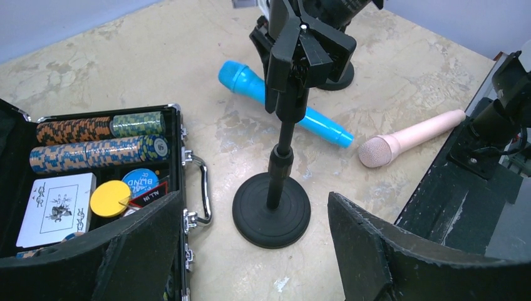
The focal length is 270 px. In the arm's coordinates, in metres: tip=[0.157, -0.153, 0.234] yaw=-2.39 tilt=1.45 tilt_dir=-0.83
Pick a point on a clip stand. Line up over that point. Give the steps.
Clip stand: at (272, 211)
Going straight down, the gripper lands at: (251, 276)
Offset right in the image ≈ 0.024 m
Offset up in the image ≈ 0.080 m
Image right, in the arm's axes = (cos(yaw), sin(yaw)) = (cos(-2.39), sin(-2.39)) = (-0.731, -0.683)
Image up, in the arm's axes = (-sin(yaw), cos(yaw)) = (0.683, -0.731)
Move = offset right · image right + offset up · image up = 0.024 · (-0.731, -0.683) + 0.080 · (0.683, -0.731) = (0.037, -0.075) m
New position = tip + move = (0.157, -0.153) + (0.037, -0.075) = (0.194, -0.228) m
Distance to move = √(0.037² + (-0.075)²) = 0.084 m
Already lined up (within 0.02 m)? 0.084 ≥ 0.02, so no
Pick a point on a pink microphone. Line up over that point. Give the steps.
Pink microphone: at (384, 147)
Going straight down, the gripper lands at: (251, 276)
Offset right in the image ≈ 0.192 m
Offset up in the image ≈ 0.173 m
Image right, in the arm's axes = (cos(yaw), sin(yaw)) = (cos(-2.39), sin(-2.39)) = (-0.731, -0.683)
Image up, in the arm's axes = (-sin(yaw), cos(yaw)) = (0.683, -0.731)
Move = offset right · image right + offset up · image up = 0.192 · (-0.731, -0.683) + 0.173 · (0.683, -0.731) = (-0.022, -0.258) m
New position = tip + move = (0.157, -0.153) + (-0.022, -0.258) = (0.135, -0.411) m
Distance to move = √((-0.022)² + (-0.258)²) = 0.259 m
Already lined up (within 0.02 m)? 0.259 ≥ 0.02, so no
